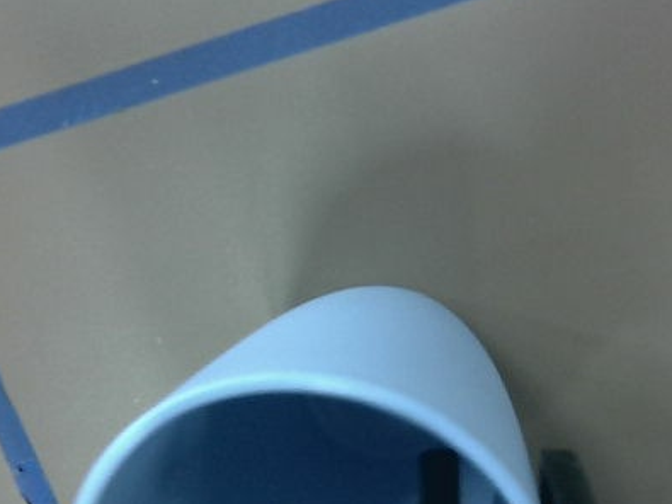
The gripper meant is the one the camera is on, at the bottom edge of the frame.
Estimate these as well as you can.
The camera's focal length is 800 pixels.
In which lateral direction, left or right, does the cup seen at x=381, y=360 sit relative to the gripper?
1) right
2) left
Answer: 2
